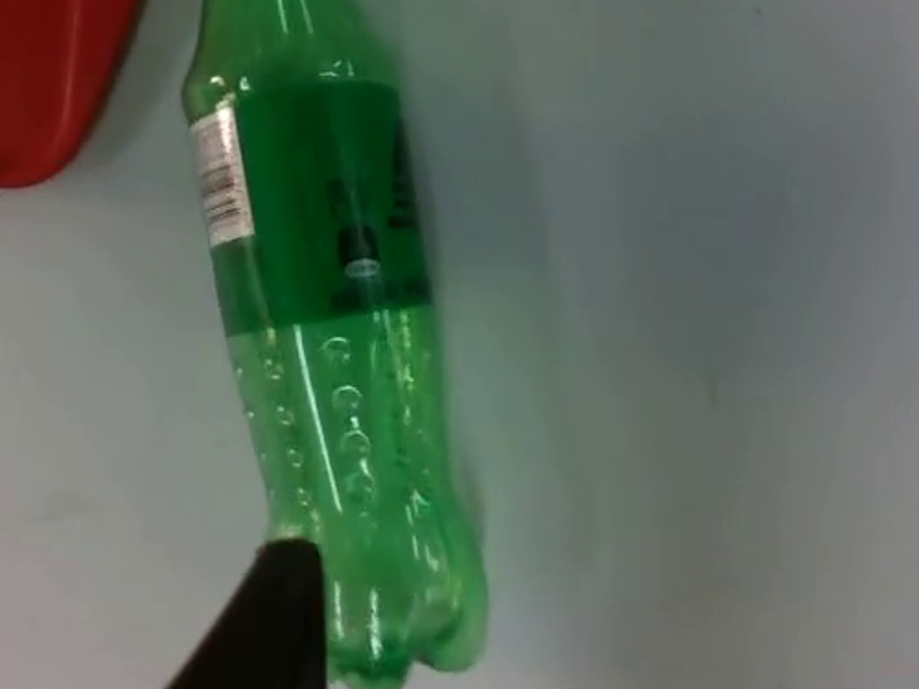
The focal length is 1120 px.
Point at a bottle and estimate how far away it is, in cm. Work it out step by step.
Location: (290, 94)
Endpoints: (216, 279), (419, 243)
Size in the image = sqrt((419 - 216)**2 + (279 - 243)**2) = 206 px
Actual size ~ 5.8 cm
Depth = focal length * actual size / size in the image = 1120 * 5.8 / 206 = 31.5 cm
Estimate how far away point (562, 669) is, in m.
0.34
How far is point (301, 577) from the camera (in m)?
0.10
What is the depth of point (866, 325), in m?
0.34
